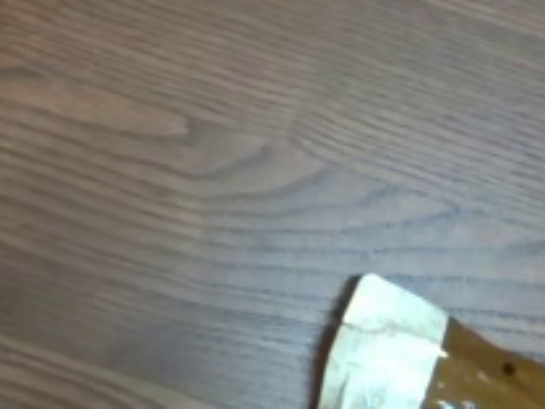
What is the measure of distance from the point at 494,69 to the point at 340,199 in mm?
98

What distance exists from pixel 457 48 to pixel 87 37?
177 millimetres

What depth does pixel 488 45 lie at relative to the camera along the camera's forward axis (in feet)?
1.40

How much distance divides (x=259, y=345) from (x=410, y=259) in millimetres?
82

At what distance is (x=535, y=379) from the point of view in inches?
15.44

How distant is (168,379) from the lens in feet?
1.26

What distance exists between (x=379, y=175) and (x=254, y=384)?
0.11 metres

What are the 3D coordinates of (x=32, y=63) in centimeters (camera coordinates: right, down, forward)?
(-11.4, -6.6, 40.0)

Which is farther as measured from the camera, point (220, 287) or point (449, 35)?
point (449, 35)

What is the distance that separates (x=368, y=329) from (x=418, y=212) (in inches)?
2.58

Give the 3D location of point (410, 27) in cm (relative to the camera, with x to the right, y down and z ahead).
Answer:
(6.4, -8.3, 42.4)

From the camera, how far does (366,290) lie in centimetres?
38.9

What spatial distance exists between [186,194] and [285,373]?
96 mm

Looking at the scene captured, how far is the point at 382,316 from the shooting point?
0.38 m

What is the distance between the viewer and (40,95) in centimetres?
39.8

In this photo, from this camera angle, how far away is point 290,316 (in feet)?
1.30

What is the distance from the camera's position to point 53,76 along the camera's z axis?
1.312ft

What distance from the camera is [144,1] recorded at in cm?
41.1

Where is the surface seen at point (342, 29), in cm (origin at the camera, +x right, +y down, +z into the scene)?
(3.2, -8.2, 42.0)
